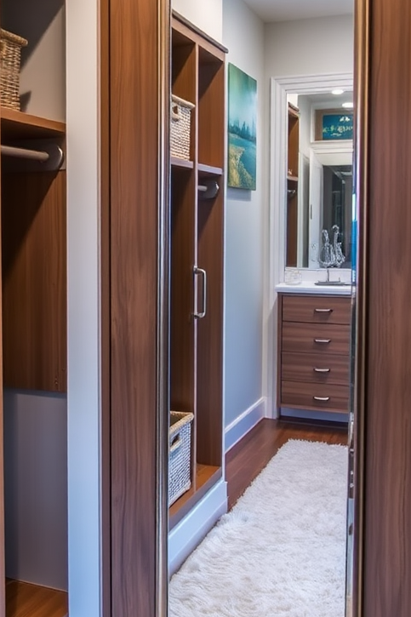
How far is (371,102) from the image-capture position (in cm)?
175

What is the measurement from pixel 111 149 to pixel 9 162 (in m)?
0.32

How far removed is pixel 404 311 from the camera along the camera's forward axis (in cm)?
177

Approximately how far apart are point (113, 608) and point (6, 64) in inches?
58.5

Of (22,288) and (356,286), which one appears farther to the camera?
(22,288)

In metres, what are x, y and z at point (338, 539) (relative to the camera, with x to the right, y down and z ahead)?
(0.31, 0.56, 1.86)

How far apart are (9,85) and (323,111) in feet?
2.62

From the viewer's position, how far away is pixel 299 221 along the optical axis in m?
1.85

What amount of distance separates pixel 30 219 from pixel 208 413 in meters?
0.73

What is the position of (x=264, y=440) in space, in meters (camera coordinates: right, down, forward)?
(0.15, 0.34, 1.97)

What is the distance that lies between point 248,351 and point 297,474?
0.33m

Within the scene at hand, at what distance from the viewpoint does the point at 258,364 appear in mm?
1972

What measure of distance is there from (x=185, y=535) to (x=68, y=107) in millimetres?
1192

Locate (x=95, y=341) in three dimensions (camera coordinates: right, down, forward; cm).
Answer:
(-30, 9, 199)

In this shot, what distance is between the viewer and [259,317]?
6.35 feet

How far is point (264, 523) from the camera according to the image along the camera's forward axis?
1987 mm

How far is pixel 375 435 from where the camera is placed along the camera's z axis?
1.81 m

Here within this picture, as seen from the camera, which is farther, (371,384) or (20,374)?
(20,374)

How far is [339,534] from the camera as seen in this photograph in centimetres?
185

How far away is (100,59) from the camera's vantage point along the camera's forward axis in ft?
6.34
